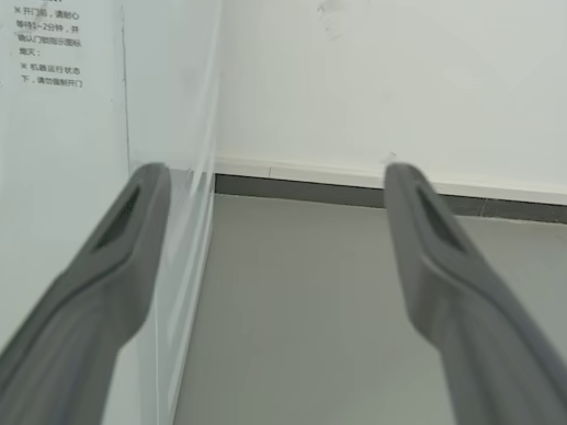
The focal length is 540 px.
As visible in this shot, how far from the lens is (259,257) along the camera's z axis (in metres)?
0.90

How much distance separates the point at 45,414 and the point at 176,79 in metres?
0.35

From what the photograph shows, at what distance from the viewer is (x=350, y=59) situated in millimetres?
880

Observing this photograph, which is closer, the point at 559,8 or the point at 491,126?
the point at 559,8

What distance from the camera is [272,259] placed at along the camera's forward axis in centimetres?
89.2

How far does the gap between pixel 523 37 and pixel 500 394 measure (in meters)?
0.92

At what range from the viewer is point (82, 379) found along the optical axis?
0.244ft

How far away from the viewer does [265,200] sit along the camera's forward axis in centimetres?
102.6

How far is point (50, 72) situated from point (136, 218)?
0.19 metres

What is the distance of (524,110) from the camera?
929mm

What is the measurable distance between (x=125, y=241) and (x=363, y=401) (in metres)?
0.66

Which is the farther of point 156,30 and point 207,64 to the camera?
point 207,64

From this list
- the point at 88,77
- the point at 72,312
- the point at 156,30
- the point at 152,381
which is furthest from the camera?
the point at 152,381

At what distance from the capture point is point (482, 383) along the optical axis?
0.246ft

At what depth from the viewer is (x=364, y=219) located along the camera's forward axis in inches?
39.46

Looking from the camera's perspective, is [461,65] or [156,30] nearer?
[156,30]

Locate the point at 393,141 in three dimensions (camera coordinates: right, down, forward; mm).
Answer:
(195, -128, 962)

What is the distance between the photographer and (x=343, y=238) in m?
0.95

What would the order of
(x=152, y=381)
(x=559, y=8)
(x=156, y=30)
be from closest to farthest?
(x=156, y=30), (x=152, y=381), (x=559, y=8)

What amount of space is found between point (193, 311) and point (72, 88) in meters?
0.54

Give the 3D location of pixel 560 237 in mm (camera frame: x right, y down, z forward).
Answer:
(513, 44, 1021)

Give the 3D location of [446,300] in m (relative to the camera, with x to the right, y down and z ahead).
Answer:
(0.025, 0.013, 0.086)

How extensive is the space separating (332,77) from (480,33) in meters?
0.25
